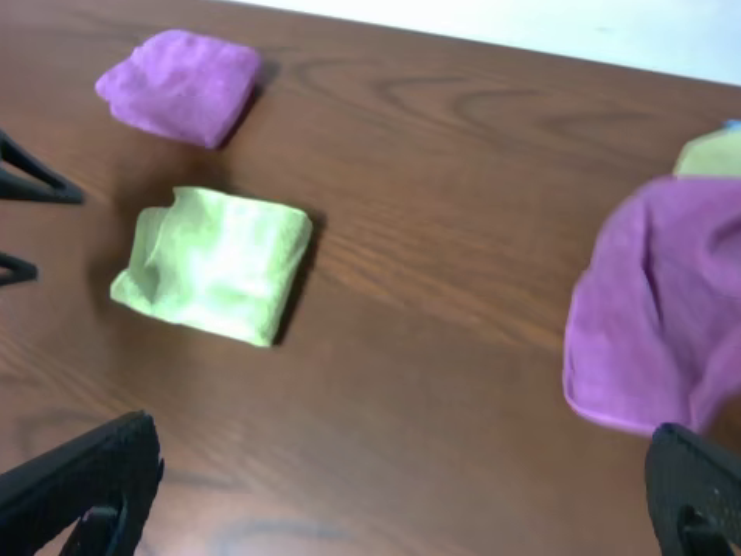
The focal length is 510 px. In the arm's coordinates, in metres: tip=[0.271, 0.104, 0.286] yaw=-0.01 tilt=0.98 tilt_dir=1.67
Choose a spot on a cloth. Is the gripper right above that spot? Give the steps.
Cloth: pixel (699, 308)
Where the gripper would land: (465, 545)
Offset right in the picture ≈ 0.195 m
Offset up in the picture ≈ 0.167 m
Picture right, in the arm's axes = (cos(yaw), sin(yaw)) = (cos(-0.01), sin(-0.01)) = (1.000, -0.010)
Picture up, in the arm's axes = (-sin(yaw), cos(yaw)) = (0.010, 1.000)
Move = offset right × picture right + offset up × picture up = 0.195 × (1.000, -0.010) + 0.167 × (0.010, 1.000) = (0.197, 0.165) m
Goal = tip + move = (0.271, 0.104) + (0.197, 0.165) = (0.468, 0.269) m
Length of the move = √(0.197² + 0.165²) = 0.257 m
Lined up (within 0.02 m)? 0.257 ≥ 0.02, so no
